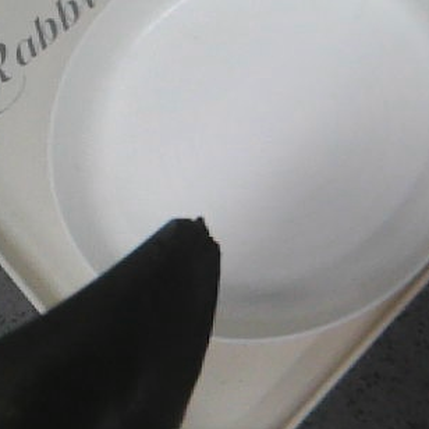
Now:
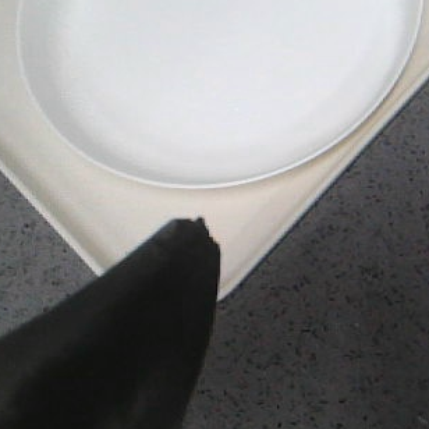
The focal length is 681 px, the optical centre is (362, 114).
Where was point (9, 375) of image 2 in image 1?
on the gripper
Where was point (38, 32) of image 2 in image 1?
[72, 145]
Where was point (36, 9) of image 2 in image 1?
[70, 117]
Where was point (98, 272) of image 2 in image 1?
hidden
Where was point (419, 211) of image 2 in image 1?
out of view
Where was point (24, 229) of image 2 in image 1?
hidden
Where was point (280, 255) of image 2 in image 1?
[326, 408]
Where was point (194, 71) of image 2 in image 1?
[235, 190]
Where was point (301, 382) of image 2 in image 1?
out of view
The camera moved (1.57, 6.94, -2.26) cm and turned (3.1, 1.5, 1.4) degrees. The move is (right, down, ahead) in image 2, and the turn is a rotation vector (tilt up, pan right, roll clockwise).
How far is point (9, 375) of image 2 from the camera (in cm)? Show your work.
Match in image 1: it moves with the camera, so can't triangulate
Depth by eye ≈ 7.0 cm
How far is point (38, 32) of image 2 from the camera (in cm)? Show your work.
Match in image 1: (72, 145)
Lens distortion: small
Without the rotation = (72, 145) rotated by (-3.1, -1.5, -1.4) degrees = (51, 190)
Disparity in y = 190 - 32 = 158 px
Pixels from centre = 190 - 114 = 76 px
Depth = (focal length * move down - pixels from centre * move ahead) / disparity = (681 * 6.94 - 76 * (-2.26)) / 158 = (4726.14 - (-171.76)) / 158 = 4897.9 / 158 = 31.0 cm
